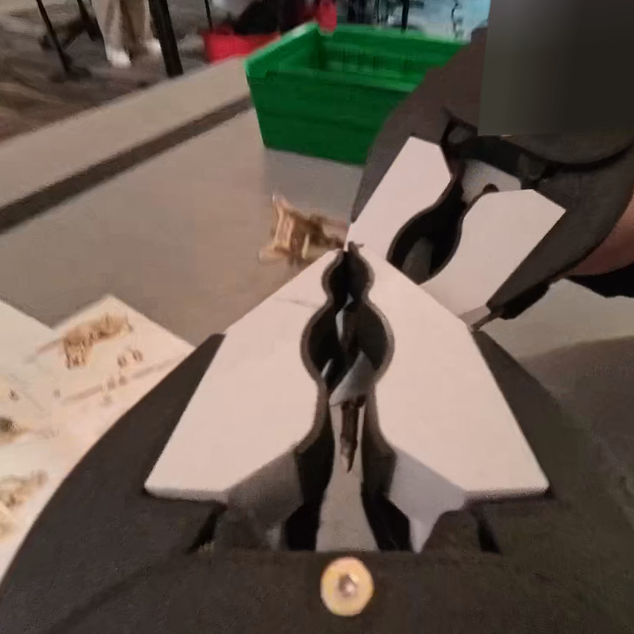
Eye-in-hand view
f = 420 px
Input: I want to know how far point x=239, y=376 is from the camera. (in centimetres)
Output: approx. 8.6 cm
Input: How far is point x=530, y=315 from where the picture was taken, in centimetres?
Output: approx. 32.2 cm
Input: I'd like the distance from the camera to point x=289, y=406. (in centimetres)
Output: approx. 7.9 cm
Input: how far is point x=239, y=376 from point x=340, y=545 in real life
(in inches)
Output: approx. 6.8 in
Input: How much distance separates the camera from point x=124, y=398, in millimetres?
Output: approx. 281 mm
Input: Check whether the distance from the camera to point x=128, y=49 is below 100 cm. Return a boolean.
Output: false
